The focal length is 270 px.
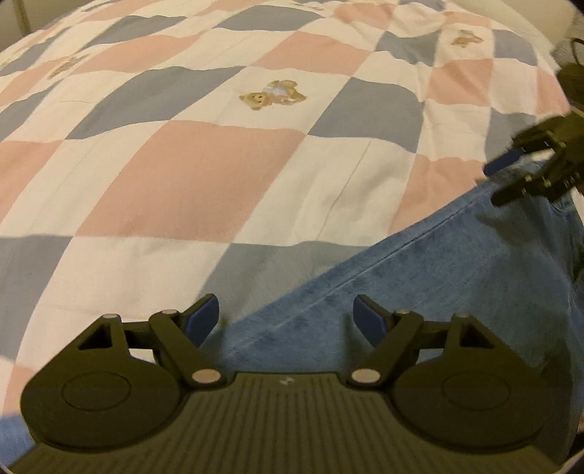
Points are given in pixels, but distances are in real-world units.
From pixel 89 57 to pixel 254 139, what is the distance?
1.112ft

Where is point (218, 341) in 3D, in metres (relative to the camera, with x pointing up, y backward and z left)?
(-0.072, -0.173, 0.048)

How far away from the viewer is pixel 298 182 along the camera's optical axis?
0.240 meters

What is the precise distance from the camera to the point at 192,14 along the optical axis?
357 mm

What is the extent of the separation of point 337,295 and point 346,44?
0.405m

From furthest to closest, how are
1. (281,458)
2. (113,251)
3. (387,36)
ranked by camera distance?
(387,36) → (113,251) → (281,458)

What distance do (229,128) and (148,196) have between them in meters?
0.104

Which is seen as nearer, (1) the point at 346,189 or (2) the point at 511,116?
(1) the point at 346,189

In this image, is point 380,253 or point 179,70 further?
point 179,70

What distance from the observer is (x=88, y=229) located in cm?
18.7

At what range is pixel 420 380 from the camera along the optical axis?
0.056 metres

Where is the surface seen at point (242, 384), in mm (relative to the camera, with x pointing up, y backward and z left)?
(-36, -59, 11)

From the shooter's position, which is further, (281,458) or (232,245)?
(232,245)

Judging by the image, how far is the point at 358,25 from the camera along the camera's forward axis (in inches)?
16.55

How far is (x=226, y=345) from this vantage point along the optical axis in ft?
0.565

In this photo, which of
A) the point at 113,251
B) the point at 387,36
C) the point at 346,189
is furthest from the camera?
the point at 387,36

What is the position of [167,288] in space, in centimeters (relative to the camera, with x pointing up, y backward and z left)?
(-3.9, -18.4, 8.9)

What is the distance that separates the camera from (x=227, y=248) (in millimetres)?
205

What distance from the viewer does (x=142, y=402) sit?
0.047 m

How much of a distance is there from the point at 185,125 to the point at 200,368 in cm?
24.5

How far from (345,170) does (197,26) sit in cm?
35.7

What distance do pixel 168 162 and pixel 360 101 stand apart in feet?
0.781

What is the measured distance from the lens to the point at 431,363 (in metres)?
0.061
